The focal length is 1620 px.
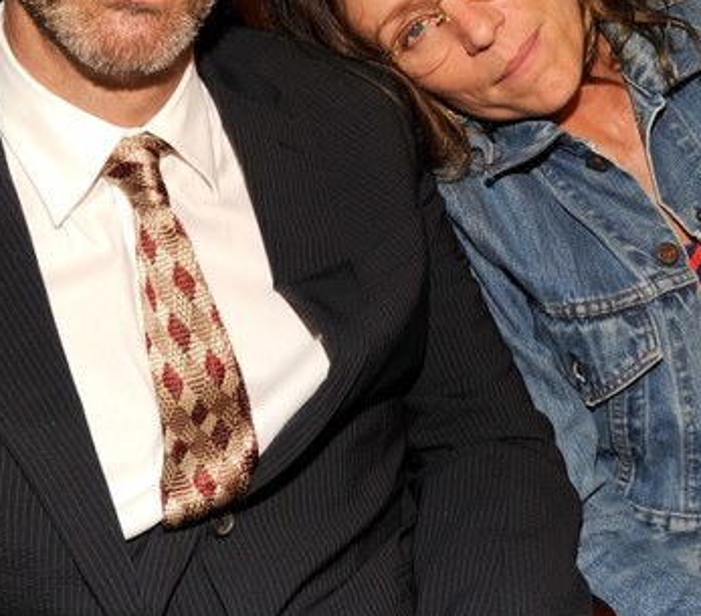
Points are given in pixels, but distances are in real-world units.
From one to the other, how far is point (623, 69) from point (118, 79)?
726 mm

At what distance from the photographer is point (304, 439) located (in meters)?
1.71

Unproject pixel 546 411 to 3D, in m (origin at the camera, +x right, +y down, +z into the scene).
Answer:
(0.25, 0.13, 2.08)

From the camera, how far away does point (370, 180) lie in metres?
1.90

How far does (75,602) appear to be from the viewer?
1.59 m

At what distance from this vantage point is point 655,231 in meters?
2.04

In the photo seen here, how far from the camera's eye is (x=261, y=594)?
1682 mm

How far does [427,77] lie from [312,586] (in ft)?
2.28

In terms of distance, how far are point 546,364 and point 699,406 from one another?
0.20 metres

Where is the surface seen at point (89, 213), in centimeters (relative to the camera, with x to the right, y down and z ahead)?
(-28, -10, 174)

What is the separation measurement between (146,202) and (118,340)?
0.16 m

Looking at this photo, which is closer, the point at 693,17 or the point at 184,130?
the point at 184,130

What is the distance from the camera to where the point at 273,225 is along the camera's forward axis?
1831 millimetres

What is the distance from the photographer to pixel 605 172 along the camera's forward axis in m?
2.06

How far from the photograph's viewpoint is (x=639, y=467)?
6.76 feet

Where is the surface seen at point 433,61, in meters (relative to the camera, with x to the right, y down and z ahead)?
(0.11, -0.31, 2.06)

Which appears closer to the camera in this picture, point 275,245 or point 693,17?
point 275,245

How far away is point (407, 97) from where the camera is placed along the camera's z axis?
2069 millimetres

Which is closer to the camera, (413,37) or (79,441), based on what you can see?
(79,441)

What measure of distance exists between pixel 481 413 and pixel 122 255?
0.49 m

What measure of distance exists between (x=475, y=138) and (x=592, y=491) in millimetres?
484
